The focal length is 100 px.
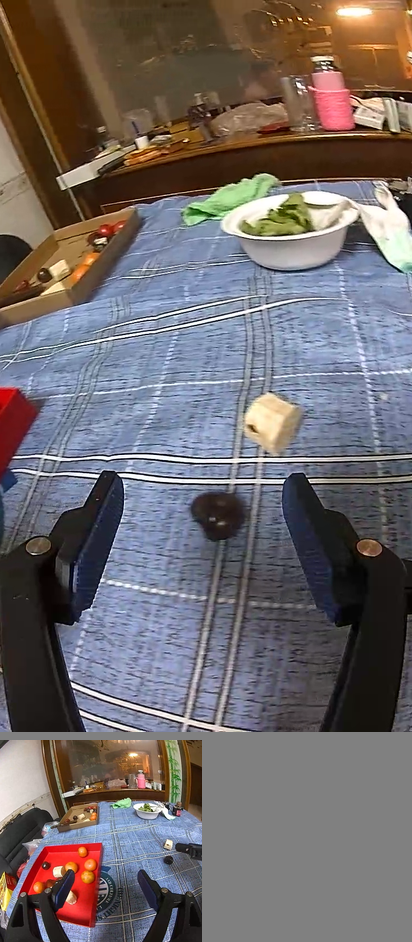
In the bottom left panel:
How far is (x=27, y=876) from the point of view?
0.742 feet

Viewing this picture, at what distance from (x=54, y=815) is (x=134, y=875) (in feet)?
5.53

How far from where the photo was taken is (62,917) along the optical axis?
155mm

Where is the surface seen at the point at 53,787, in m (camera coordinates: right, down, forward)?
(-0.734, -0.815, 1.156)

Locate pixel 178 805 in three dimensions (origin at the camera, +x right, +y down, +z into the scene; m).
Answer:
(0.449, -0.216, 0.397)

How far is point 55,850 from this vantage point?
0.34m

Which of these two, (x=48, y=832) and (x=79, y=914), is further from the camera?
(x=48, y=832)

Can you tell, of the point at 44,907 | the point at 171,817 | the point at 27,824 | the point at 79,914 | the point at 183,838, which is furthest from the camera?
the point at 27,824

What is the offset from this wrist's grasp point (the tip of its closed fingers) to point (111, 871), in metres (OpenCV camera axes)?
(0.019, 0.042, 0.114)

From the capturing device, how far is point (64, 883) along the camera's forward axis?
80 mm

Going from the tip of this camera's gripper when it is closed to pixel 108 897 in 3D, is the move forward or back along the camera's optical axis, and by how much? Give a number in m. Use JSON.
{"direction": "forward", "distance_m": 0.059}

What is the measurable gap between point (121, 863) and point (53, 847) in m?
0.25

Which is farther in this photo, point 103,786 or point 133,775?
point 103,786

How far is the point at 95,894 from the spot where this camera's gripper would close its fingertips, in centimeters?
8.4

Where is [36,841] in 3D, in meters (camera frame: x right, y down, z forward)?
(-0.640, -0.001, 0.793)

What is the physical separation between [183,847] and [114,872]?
178 mm

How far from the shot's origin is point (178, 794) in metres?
0.71

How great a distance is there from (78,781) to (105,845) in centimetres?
122.5

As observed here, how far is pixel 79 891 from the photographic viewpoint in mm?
208

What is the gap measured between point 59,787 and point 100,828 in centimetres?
129.6

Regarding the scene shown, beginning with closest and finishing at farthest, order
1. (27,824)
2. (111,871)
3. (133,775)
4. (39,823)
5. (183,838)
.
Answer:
(111,871)
(183,838)
(133,775)
(27,824)
(39,823)

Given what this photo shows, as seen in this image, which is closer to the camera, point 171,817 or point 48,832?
point 171,817

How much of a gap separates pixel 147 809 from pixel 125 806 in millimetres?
216

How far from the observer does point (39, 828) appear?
41.74 inches

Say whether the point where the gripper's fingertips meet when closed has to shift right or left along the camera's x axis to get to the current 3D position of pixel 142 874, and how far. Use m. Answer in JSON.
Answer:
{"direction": "right", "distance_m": 0.039}

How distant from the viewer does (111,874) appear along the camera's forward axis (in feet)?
0.78

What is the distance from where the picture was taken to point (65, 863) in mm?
293
